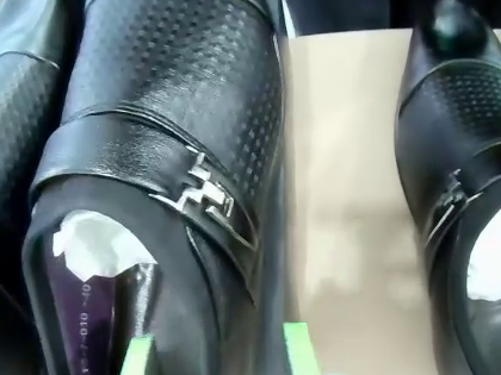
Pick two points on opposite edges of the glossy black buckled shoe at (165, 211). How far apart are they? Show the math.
Actual span ≈ 8.0 cm
Edge pixels: (33, 196), (261, 223)
Span in pixels = √((261 - 33)² + (223 - 196)²) = 230 px
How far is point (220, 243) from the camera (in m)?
0.14
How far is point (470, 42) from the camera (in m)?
0.23
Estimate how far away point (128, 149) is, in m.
0.13
